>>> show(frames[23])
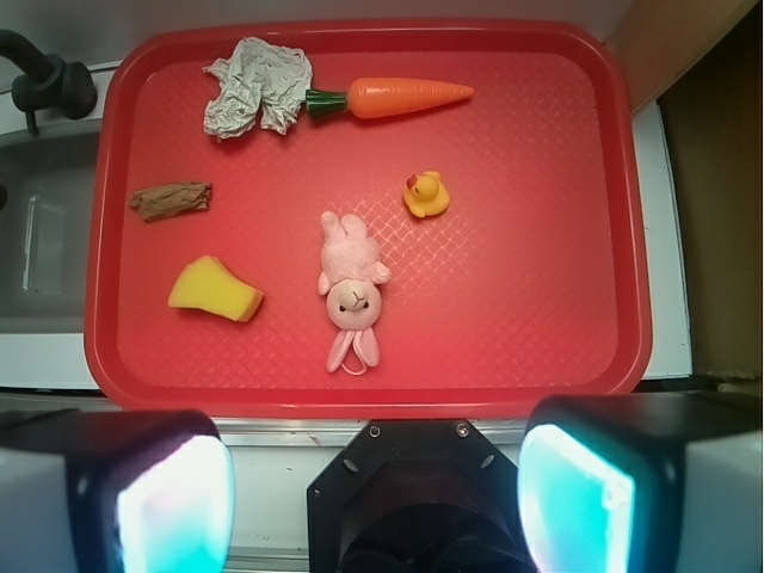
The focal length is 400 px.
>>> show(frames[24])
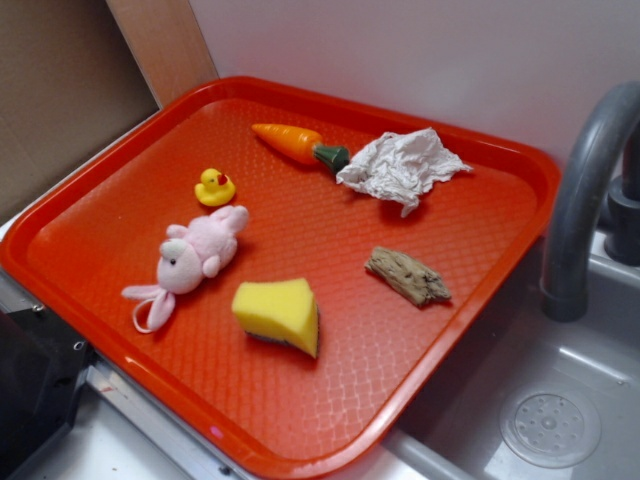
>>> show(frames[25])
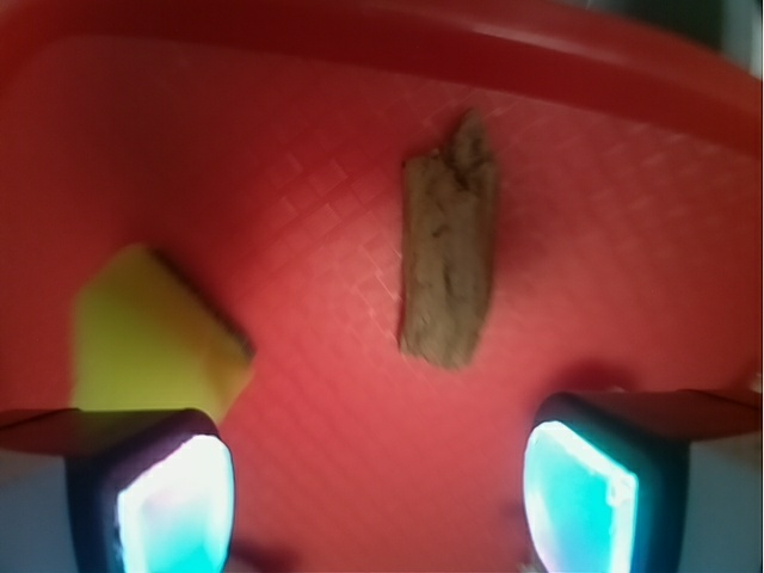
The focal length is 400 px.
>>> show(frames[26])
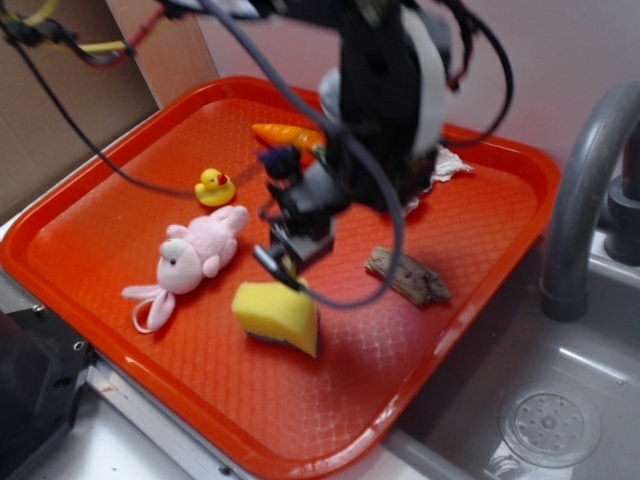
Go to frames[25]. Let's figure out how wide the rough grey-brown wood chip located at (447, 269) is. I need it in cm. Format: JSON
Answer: {"value_cm": 2.3}
